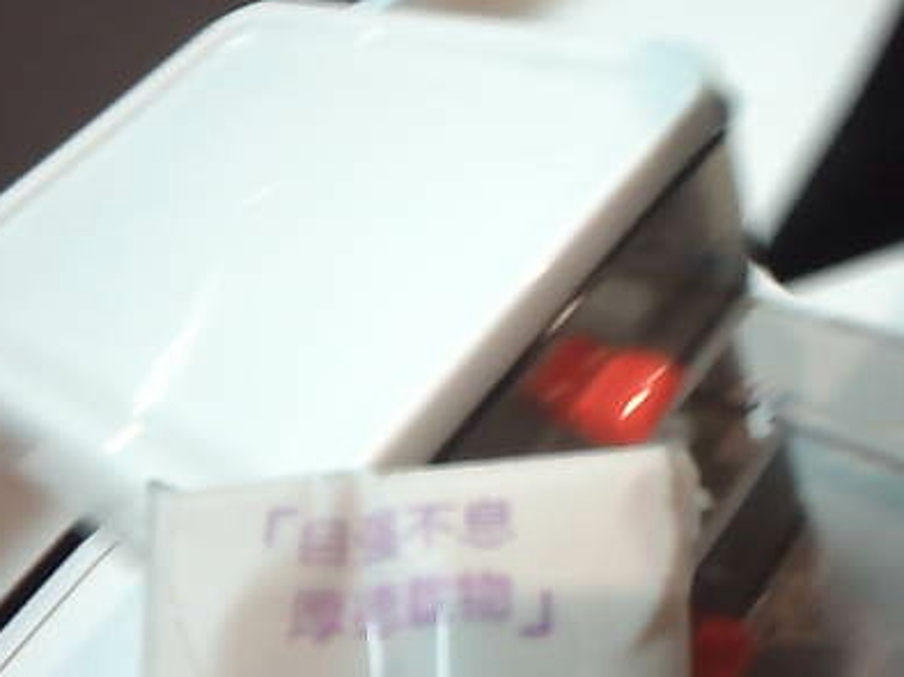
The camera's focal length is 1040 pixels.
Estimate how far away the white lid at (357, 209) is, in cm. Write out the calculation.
Real span ≈ 13.4 cm
Endpoints: (60, 449), (566, 42)
Span in the image = √((566 - 60)² + (449 - 42)²) = 649 px
Depth = focal length · real span / span in the image = 1040 · 13.4 / 649 = 21.5 cm
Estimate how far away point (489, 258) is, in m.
0.189
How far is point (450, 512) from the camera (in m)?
0.097
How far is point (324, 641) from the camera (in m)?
0.094
